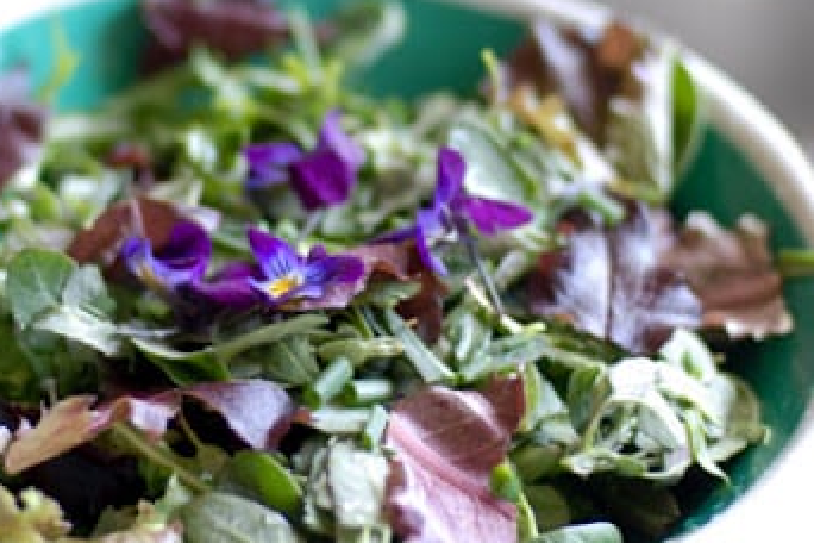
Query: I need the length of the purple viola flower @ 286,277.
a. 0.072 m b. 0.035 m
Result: b
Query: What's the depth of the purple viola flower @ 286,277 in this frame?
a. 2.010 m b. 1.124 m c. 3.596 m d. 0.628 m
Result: d
